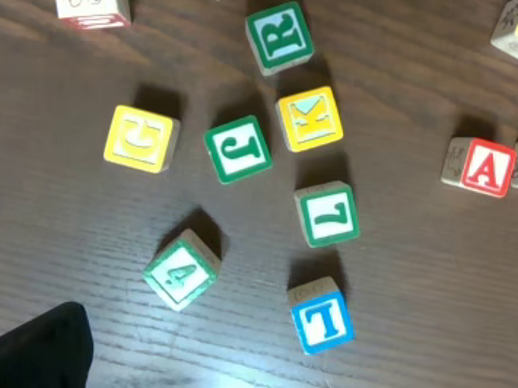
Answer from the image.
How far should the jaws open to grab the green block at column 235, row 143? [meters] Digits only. 0.029
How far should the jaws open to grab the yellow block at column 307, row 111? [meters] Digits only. 0.031
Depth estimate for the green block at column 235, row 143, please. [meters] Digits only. 0.254
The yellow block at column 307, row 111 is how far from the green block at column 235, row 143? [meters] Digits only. 0.042
